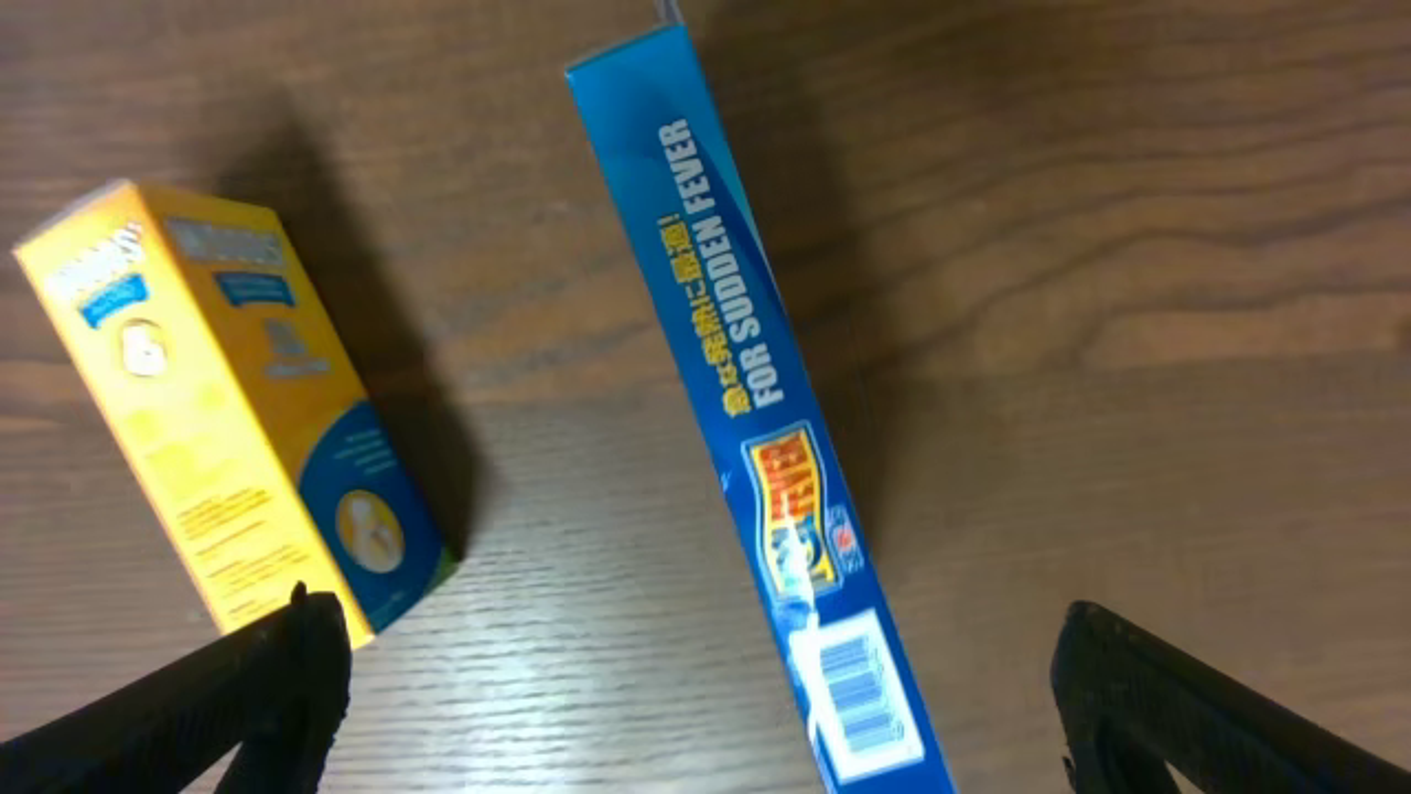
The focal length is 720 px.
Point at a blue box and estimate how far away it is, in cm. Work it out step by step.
Pixel: (640, 84)
Endpoints: (710, 444), (816, 406)
Span in pixels = sqrt((816 - 710)^2 + (444 - 406)^2) = 113 px
Physical span ≈ 2.2 cm
Depth = focal length * physical span / span in pixels = 720 * 2.2 / 113 = 14.0 cm
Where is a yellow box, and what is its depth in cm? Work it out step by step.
Pixel: (164, 272)
Endpoints: (118, 184), (363, 643)
Span in pixels = sqrt((363 - 118)^2 + (643 - 184)^2) = 520 px
Physical span ≈ 13.9 cm
Depth = focal length * physical span / span in pixels = 720 * 13.9 / 520 = 19.2 cm
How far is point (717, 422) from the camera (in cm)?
14.2
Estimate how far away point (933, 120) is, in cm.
23.4
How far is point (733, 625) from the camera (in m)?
0.251
